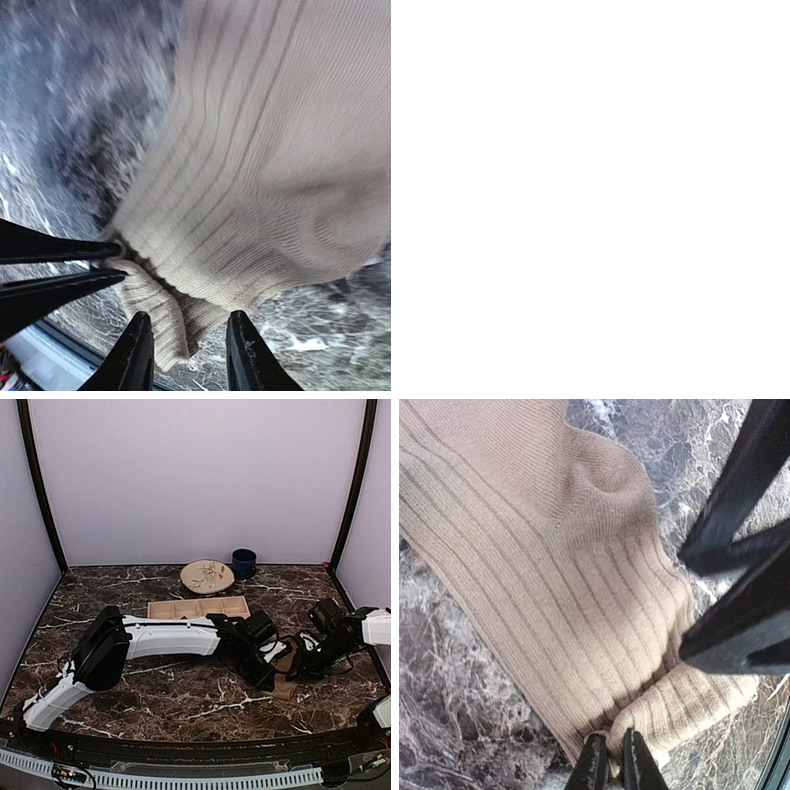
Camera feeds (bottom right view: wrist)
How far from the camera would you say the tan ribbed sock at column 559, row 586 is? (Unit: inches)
Depth: 4 in.

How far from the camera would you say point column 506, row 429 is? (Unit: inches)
Depth: 3 in.

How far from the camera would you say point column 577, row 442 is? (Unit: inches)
Depth: 4 in.

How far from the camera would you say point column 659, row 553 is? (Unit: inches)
Depth: 4 in.

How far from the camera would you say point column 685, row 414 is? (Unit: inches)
Depth: 5 in.

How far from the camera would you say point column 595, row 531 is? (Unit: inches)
Depth: 4 in.

